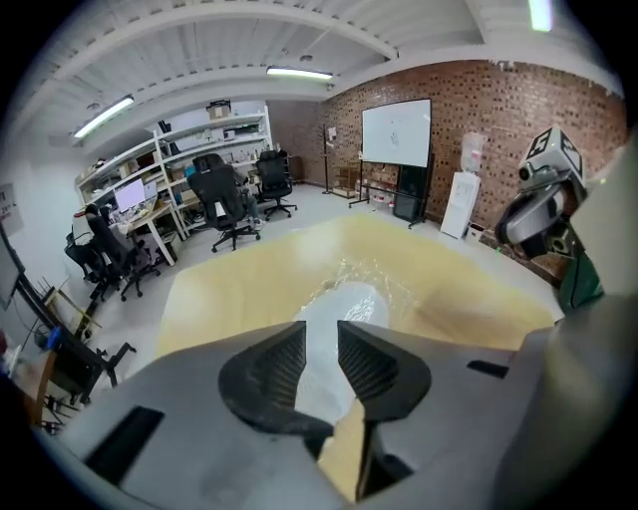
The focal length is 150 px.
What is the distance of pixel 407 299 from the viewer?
210 millimetres

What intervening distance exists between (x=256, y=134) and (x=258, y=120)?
0.428 m

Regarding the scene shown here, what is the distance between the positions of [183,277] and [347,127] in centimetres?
377.6

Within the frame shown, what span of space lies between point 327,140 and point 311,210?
2.253 m

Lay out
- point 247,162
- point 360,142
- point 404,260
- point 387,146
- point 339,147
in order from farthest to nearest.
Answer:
1. point 339,147
2. point 360,142
3. point 247,162
4. point 387,146
5. point 404,260

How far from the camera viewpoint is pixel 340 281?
25.8 cm

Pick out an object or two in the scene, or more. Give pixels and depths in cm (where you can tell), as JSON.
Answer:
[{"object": "worktop", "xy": [230, 294], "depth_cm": 24.7}, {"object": "clear bag", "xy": [384, 283]}]

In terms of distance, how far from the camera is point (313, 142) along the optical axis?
3.857 metres

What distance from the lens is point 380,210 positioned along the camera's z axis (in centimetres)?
250.0

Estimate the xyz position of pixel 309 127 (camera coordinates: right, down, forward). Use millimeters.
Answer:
(-308, -3647, 3678)

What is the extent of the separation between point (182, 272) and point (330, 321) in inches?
15.04

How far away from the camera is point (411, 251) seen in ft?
1.003

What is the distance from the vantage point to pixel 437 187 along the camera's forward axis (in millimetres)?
1836

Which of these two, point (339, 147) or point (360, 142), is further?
point (339, 147)

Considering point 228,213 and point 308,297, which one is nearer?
point 308,297

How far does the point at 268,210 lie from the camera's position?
265.8 centimetres

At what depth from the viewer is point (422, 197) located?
1779 millimetres

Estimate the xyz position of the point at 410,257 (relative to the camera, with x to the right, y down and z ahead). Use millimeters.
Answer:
(190, 14, 289)
